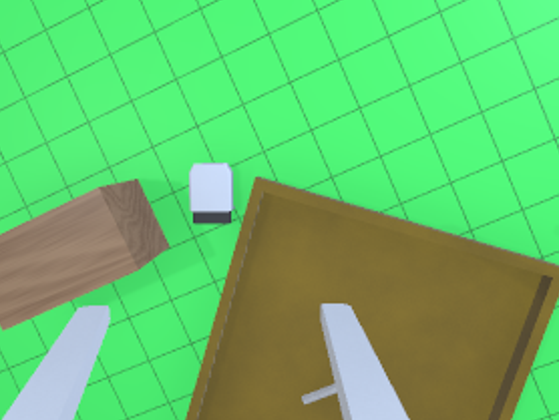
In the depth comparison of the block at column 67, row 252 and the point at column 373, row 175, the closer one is the block at column 67, row 252.
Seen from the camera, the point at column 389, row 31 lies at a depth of 0.333 meters.
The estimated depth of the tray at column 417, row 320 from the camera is 0.351 meters.
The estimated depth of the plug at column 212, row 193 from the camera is 0.339 meters.
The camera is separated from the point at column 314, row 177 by 0.346 meters.
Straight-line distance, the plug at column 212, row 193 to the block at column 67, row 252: 0.096 meters.
